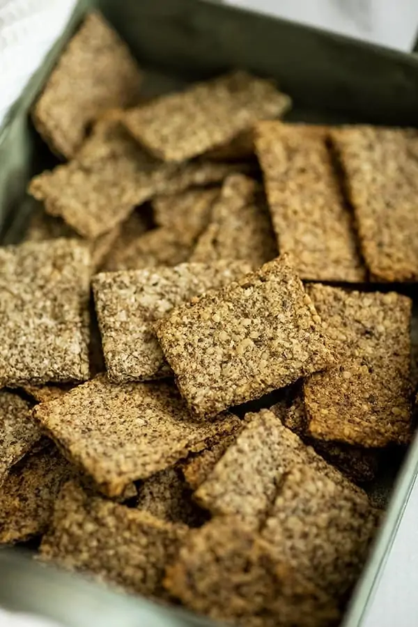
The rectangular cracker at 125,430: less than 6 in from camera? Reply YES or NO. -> NO
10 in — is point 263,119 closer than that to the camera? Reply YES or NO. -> NO
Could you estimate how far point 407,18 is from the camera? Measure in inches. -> approximately 17.9 in
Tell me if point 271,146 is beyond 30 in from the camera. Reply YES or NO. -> NO
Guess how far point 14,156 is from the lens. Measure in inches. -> approximately 16.4 in
